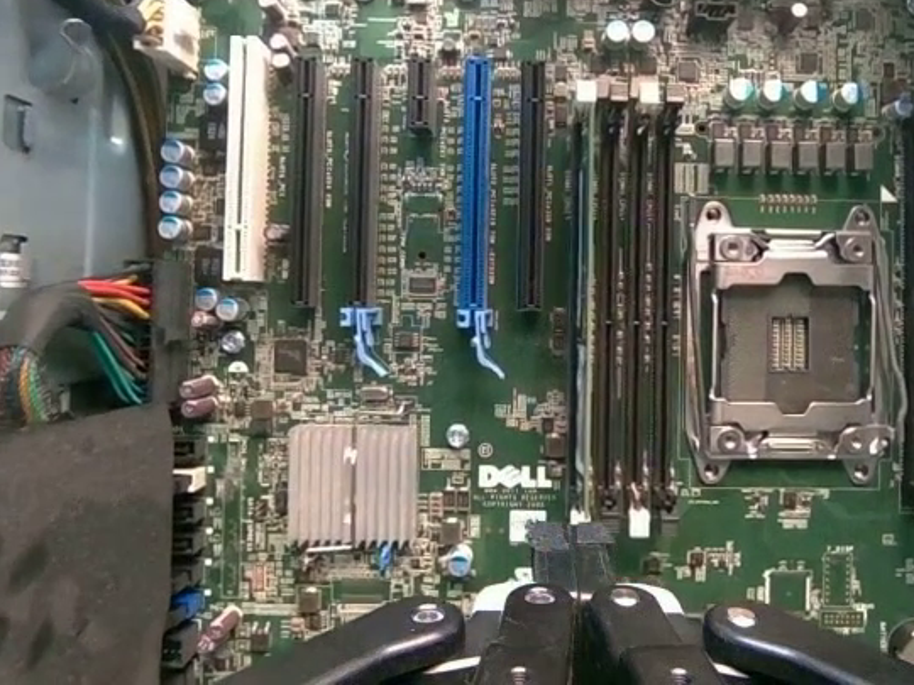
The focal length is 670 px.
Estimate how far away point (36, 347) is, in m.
0.17
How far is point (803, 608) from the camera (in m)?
0.25
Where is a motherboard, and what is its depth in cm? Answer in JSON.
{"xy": [615, 345], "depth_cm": 24.4}
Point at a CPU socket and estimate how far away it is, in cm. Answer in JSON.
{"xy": [784, 330], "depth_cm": 24.6}
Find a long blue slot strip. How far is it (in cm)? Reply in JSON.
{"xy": [473, 308], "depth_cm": 23.6}
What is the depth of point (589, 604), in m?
0.11
